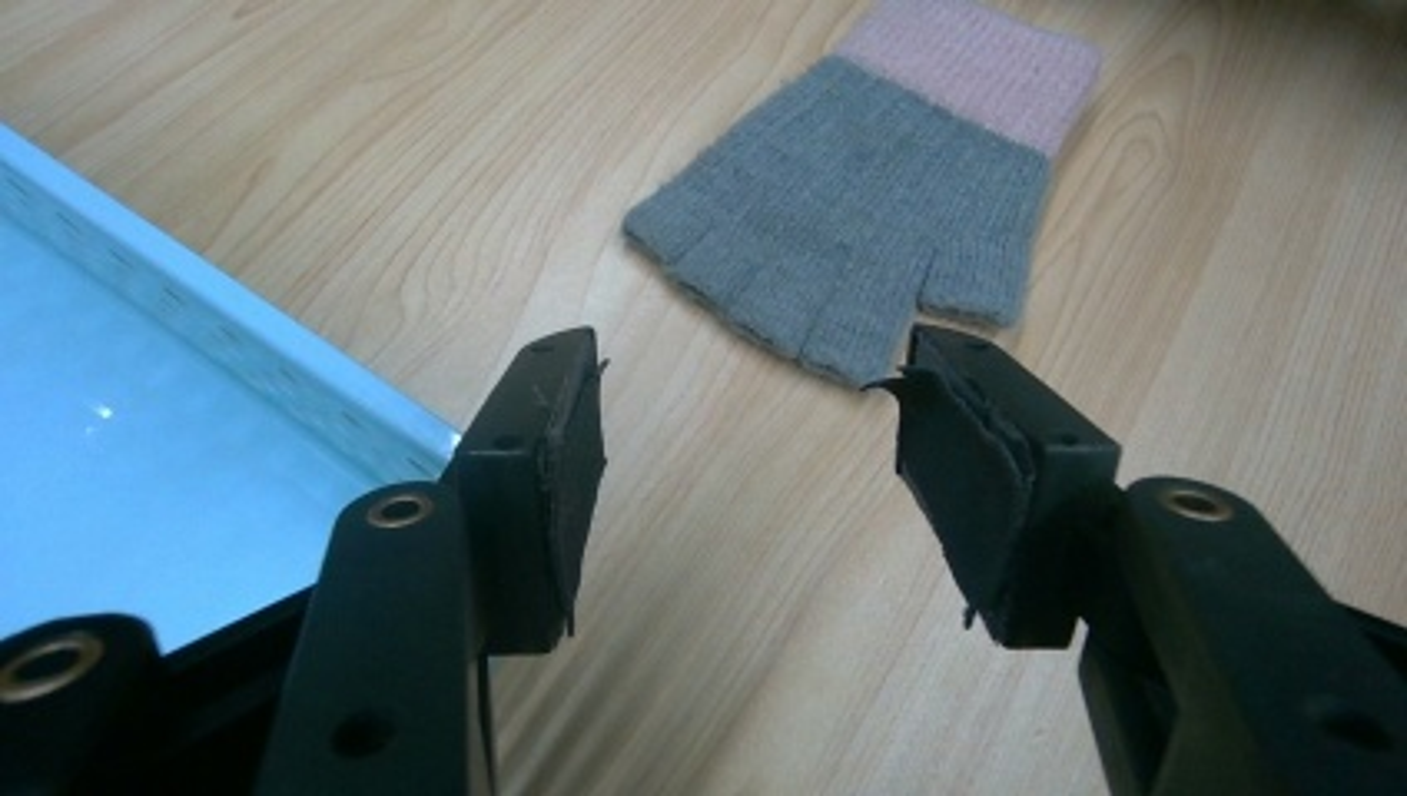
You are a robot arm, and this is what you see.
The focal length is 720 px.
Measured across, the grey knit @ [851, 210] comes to 10.9 centimetres.
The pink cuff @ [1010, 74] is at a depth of 24.4 centimetres.
